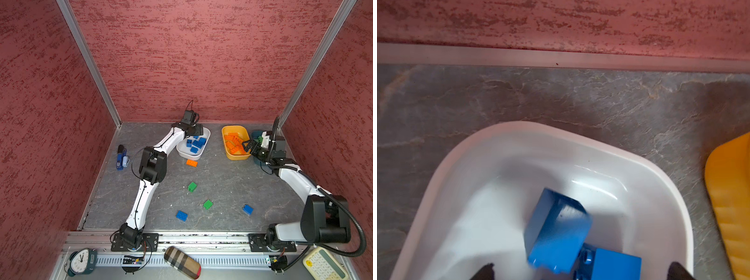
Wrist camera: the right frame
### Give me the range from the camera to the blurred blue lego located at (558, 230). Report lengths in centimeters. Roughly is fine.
Approx. 14 cm

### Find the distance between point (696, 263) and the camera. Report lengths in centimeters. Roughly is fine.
Approx. 20 cm

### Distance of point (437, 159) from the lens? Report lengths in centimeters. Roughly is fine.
Approx. 18 cm

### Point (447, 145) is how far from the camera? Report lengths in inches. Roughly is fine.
Approx. 7 in

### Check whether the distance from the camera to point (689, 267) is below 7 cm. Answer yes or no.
No

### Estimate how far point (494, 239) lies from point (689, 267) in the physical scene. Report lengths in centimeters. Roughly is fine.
Approx. 14 cm

